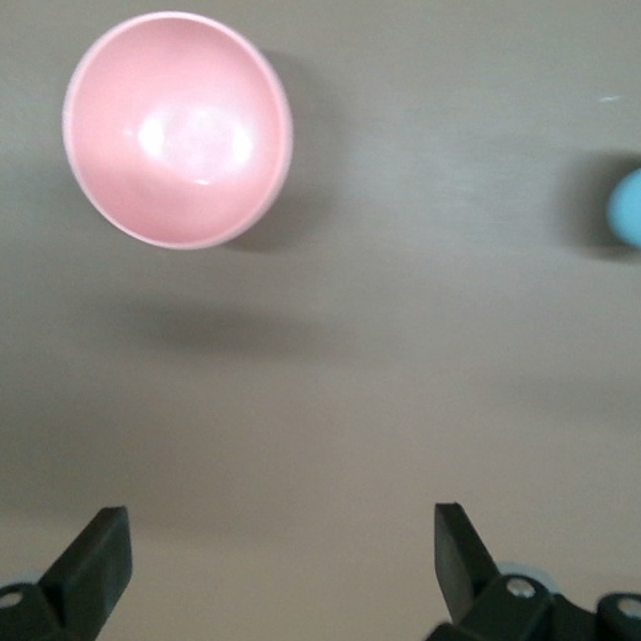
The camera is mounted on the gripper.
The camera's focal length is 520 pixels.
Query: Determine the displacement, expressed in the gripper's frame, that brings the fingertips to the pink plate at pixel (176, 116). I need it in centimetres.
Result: left 8, up 18 and forward 20
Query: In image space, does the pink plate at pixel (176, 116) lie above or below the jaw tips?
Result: above
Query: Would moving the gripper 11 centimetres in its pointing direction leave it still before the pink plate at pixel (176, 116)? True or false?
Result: true
